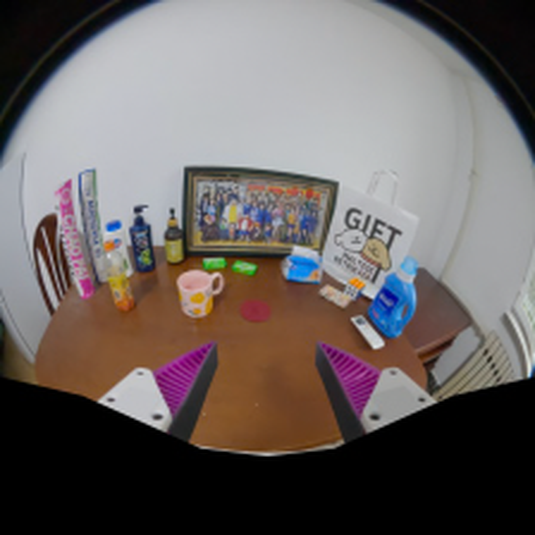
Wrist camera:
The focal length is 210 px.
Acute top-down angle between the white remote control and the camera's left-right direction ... 73 deg
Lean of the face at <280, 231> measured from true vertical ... 9 deg
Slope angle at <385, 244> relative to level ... 87 deg
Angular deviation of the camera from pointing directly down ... 59 deg
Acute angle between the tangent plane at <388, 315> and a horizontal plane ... 83 deg
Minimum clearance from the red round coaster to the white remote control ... 0.258 m
